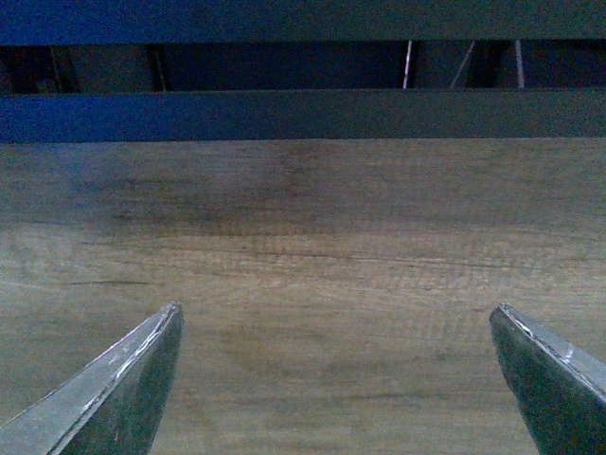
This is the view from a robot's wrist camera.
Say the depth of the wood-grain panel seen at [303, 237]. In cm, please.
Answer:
about 24.1 cm
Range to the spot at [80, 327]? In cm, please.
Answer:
about 28.1 cm
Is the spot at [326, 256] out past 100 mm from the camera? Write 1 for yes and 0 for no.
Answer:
1
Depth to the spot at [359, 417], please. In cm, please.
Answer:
about 32.9 cm
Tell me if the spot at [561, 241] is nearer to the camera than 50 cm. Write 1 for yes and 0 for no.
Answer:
1
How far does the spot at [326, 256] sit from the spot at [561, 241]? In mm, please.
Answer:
about 149 mm
